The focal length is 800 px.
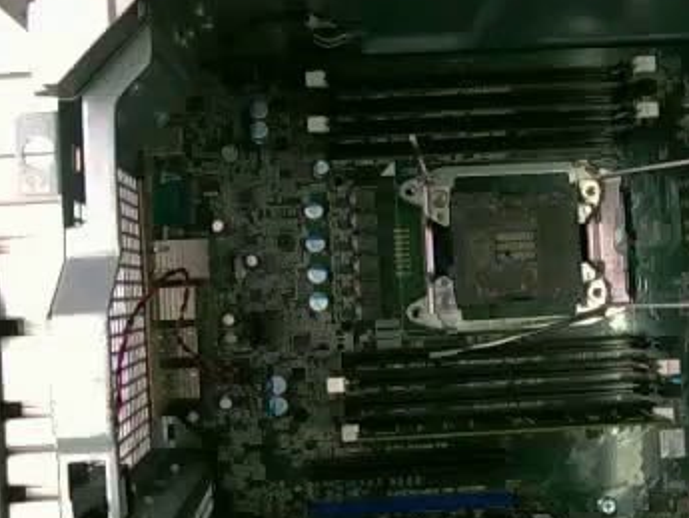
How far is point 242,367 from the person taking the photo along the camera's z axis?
35.7cm

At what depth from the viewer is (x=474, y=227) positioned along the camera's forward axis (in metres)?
0.363

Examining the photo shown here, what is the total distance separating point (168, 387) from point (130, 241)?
75 millimetres

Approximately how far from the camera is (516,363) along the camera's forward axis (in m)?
0.363

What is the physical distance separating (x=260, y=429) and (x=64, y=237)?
16.2 cm

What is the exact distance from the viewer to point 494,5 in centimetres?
30.9

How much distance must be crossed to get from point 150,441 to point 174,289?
63 mm

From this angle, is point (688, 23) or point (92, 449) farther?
point (688, 23)

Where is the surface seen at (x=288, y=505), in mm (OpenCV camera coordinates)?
(-25, 111, 357)

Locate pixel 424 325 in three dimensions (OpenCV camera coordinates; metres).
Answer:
(0.036, 0.030, 0.362)

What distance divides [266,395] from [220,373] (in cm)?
2.3

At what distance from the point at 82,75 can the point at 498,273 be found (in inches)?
8.26

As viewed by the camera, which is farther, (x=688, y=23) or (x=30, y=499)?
(x=30, y=499)

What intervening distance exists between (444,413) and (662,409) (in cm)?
9.7

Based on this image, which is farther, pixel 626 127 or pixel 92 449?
pixel 626 127

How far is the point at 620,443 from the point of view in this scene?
366mm

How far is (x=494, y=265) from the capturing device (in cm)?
36.3

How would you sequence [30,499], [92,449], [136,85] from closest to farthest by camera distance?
[92,449] → [136,85] → [30,499]

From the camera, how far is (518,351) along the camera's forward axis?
36.3 cm

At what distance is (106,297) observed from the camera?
21.2 cm

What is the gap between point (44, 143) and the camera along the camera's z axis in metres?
0.226

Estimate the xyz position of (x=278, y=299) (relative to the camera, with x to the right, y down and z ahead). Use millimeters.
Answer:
(-30, 18, 360)

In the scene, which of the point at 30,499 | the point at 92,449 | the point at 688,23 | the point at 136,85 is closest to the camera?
the point at 92,449
